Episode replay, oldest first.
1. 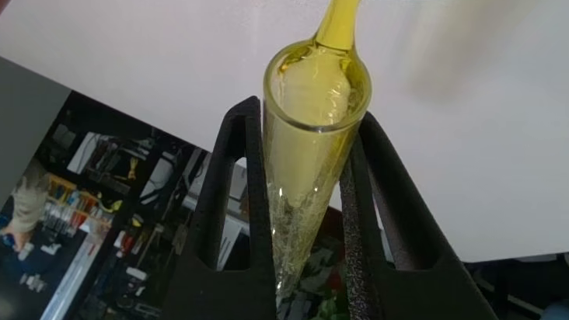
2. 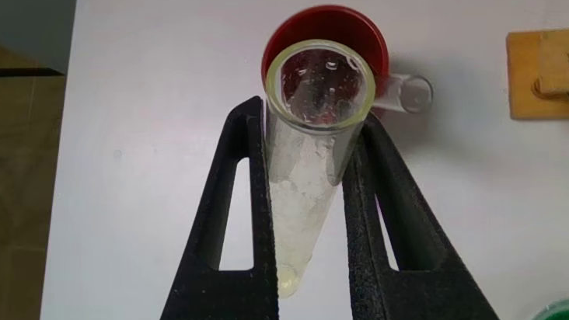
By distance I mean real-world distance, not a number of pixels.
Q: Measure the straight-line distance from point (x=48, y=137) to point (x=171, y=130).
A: 116 centimeters.
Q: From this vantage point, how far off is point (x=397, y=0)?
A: 41 centimeters.
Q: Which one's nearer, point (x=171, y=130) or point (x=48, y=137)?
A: Point (x=171, y=130).
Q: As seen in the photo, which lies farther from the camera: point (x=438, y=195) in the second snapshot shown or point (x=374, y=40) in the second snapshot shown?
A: Point (x=438, y=195) in the second snapshot shown.
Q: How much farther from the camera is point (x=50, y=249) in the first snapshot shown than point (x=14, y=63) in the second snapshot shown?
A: 231 centimeters.
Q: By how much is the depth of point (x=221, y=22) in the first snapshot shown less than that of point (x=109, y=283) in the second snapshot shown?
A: 19 centimeters.
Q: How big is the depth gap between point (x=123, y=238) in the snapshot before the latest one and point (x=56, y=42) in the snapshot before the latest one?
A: 188 centimeters.
